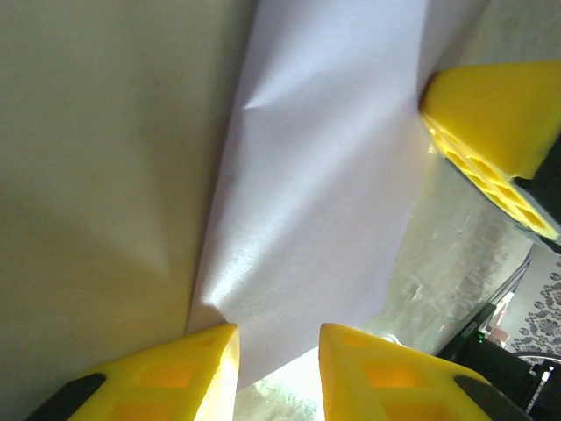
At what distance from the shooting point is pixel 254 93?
6.8 cm

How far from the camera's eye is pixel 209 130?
0.064m

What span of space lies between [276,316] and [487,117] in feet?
0.278

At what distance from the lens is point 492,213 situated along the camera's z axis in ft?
0.831

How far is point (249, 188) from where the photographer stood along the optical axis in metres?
0.077

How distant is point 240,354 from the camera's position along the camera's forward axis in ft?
0.331

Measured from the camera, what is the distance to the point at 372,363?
71 millimetres

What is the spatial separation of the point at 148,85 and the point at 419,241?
14.9cm

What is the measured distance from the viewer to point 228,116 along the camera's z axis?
66 mm

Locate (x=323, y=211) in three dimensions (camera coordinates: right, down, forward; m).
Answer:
(0.014, 0.000, 0.100)

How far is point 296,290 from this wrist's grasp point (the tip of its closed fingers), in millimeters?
19

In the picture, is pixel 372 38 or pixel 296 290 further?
pixel 296 290

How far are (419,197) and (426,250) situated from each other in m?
0.047

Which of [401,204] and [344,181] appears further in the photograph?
[401,204]

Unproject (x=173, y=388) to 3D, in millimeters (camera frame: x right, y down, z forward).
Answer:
(-18, 31, 60)

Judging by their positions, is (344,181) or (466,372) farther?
(344,181)

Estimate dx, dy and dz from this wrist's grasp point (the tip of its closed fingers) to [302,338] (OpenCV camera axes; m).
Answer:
(0.009, 0.011, 0.030)

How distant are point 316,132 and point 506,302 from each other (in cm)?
63.5

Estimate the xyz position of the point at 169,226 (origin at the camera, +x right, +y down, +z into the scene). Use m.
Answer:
(-0.020, 0.003, 0.067)

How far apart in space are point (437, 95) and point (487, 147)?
2.4 cm

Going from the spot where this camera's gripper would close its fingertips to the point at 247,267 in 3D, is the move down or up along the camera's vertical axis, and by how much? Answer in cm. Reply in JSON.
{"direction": "up", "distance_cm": 2.0}

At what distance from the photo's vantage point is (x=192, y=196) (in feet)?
0.221

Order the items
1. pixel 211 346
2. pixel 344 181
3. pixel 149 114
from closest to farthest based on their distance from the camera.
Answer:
pixel 149 114, pixel 211 346, pixel 344 181

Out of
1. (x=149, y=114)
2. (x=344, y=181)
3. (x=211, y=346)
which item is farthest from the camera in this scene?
(x=344, y=181)

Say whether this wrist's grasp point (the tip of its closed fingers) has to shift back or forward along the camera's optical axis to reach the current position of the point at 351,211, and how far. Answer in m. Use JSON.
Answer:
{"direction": "forward", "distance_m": 0.018}

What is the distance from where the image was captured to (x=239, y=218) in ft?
0.259

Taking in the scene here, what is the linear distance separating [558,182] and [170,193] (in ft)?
0.323
